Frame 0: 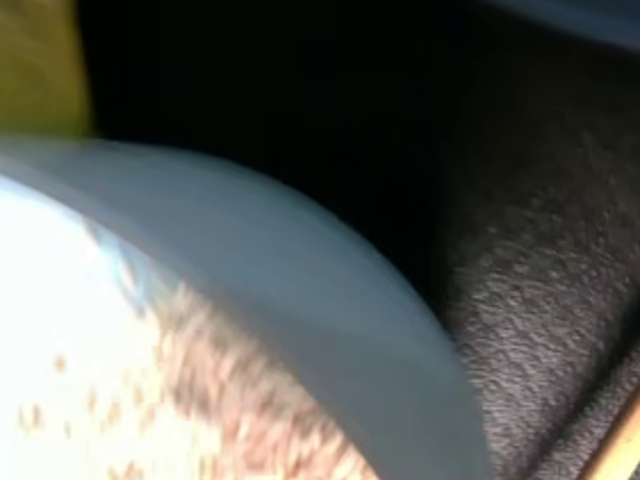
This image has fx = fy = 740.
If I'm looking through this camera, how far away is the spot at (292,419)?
11.4 cm

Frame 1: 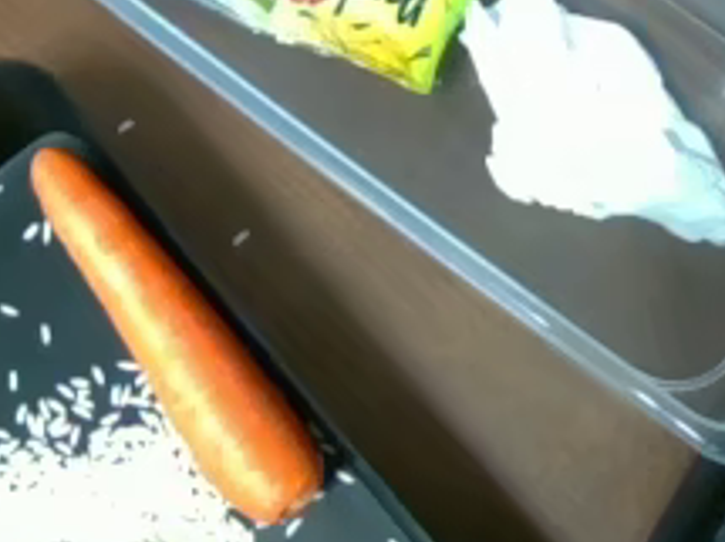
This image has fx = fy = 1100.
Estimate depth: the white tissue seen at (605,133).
30.8 cm

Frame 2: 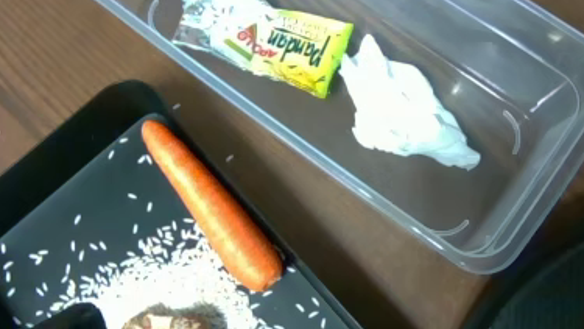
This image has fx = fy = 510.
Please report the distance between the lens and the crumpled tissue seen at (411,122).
31.0 cm

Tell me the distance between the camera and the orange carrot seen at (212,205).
33.0 cm

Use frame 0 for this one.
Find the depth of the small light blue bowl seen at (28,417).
12.5 cm

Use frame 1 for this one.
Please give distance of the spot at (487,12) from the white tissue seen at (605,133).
5.6 cm

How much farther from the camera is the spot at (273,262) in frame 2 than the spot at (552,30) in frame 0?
19.0 cm

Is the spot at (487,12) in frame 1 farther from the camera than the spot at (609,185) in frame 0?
Yes

